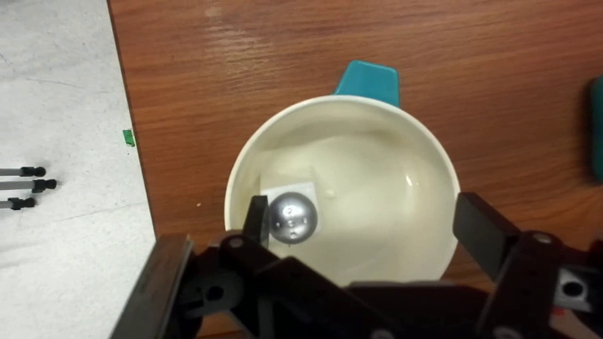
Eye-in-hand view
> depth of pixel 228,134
around 23.9 cm
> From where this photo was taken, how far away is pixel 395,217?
around 21.5 cm
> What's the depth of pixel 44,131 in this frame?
around 95.0 cm
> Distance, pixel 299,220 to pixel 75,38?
around 104.0 cm
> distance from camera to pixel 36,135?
around 95.1 cm
